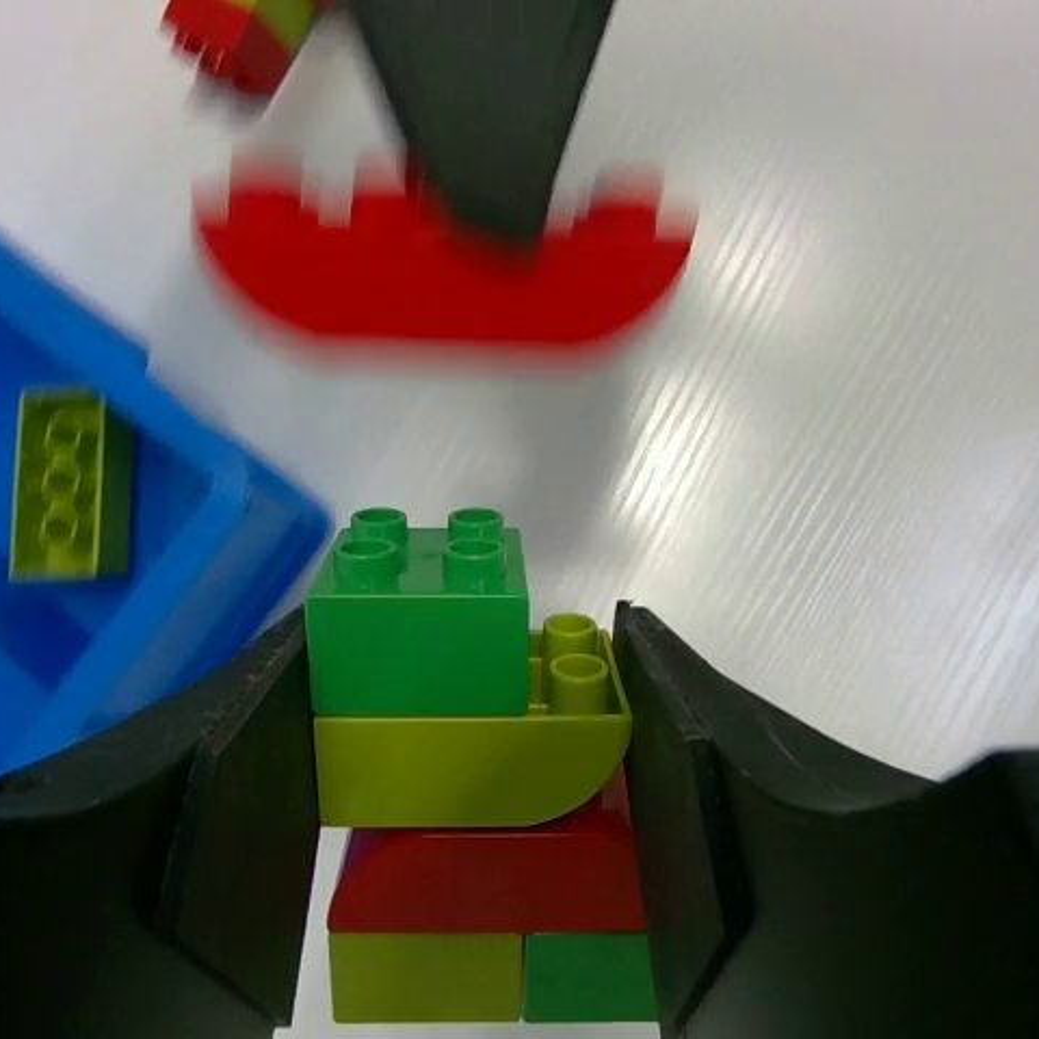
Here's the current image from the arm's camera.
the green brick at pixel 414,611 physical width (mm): 31
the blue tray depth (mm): 214
